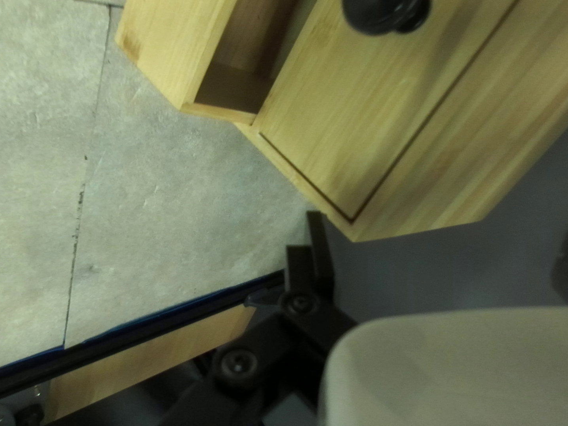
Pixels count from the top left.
Tell me the distance from the camera to point (458,161).
Answer: 19.9 cm
Work out which of point (105,240) and point (143,121) is closer to the camera.
Answer: point (143,121)
distance from camera to point (479,184)?
Answer: 24.8 cm
How far does the camera sit from point (191,116)?
Answer: 29.6 cm
Which is the far one, point (256,303) or point (357,385)?
Answer: point (256,303)
Between point (191,116) and point (357,385), how far is it?
Answer: 25.8 cm
